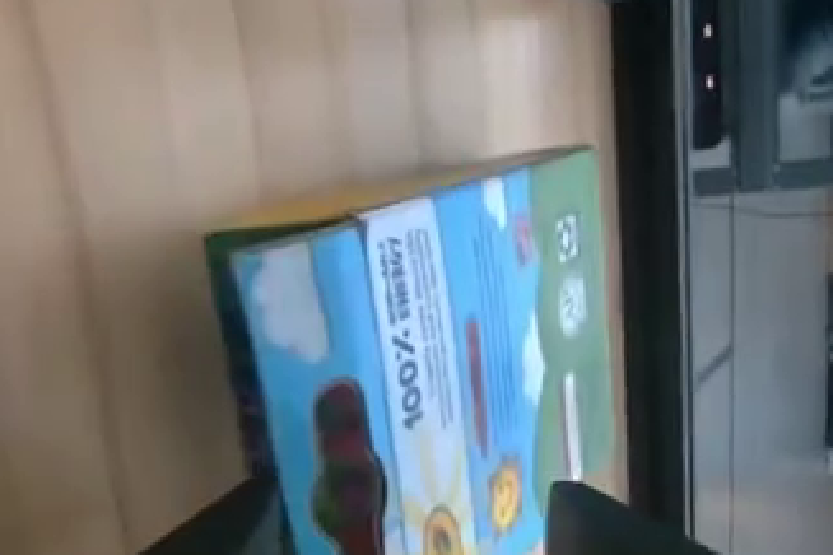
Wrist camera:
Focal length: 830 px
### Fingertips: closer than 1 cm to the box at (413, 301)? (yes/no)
no

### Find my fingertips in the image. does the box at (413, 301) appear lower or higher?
higher

